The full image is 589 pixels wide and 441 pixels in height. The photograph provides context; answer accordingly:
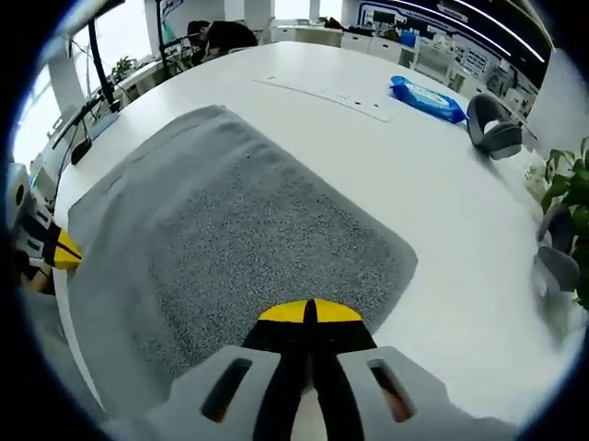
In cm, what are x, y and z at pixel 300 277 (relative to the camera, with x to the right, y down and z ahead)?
(-0.3, 4.1, 12.5)

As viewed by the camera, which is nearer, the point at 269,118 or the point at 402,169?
the point at 402,169

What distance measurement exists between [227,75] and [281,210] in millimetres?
445

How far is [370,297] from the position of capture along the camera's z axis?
11.4 cm

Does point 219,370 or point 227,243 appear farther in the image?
point 227,243

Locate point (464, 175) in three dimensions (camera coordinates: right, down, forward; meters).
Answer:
(0.223, -0.054, 0.201)

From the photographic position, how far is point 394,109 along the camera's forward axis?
27.9cm

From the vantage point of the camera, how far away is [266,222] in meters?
0.148

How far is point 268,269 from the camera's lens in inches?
5.01

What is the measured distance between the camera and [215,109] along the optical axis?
0.258 m

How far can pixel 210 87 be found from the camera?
0.327 m

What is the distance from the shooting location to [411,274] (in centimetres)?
12.5

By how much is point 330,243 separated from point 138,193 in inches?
8.56

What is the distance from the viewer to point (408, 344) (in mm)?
103

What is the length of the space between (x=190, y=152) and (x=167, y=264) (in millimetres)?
138

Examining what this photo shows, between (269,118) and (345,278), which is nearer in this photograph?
(345,278)

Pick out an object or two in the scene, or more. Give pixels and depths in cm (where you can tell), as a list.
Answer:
- table (460, 239): 14.9 cm
- blue packet (425, 99): 28.6 cm
- green plant (571, 184)

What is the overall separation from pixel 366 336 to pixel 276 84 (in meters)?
0.397
